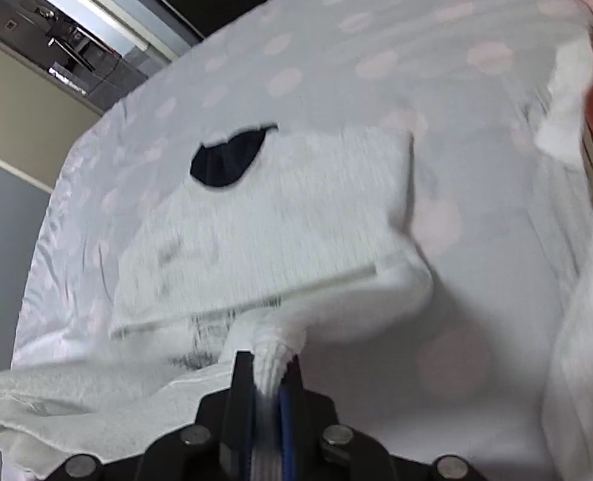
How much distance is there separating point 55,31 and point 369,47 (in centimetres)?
456.5

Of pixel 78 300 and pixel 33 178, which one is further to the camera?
pixel 33 178

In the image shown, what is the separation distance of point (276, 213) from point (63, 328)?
693mm

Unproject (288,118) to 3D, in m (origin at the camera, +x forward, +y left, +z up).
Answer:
(0.649, 0.011, 0.220)

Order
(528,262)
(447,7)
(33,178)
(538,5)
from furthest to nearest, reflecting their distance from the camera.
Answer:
(33,178), (447,7), (538,5), (528,262)

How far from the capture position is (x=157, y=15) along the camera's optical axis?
1.673 meters

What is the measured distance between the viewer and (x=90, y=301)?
2.569ft

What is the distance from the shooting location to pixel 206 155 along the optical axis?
0.696 meters

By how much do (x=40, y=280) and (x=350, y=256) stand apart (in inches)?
43.01

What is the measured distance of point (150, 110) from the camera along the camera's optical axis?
100.0cm

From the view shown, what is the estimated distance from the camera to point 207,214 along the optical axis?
24.47 inches

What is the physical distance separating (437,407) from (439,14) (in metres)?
0.642

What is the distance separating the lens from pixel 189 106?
872 millimetres

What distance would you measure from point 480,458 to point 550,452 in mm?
77

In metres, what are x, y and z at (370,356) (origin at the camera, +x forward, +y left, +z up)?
(0.412, -0.087, -0.133)

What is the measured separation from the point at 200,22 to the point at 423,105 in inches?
71.14

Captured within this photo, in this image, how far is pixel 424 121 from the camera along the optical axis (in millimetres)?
500

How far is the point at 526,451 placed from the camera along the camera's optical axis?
0.901 feet

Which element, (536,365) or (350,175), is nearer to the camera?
(536,365)

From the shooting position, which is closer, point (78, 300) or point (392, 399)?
point (392, 399)

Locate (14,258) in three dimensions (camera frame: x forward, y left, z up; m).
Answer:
(1.573, 1.495, -0.079)

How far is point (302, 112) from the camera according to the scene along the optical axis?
0.638 m

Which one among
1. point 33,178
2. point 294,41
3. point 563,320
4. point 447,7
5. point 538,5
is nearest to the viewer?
point 563,320
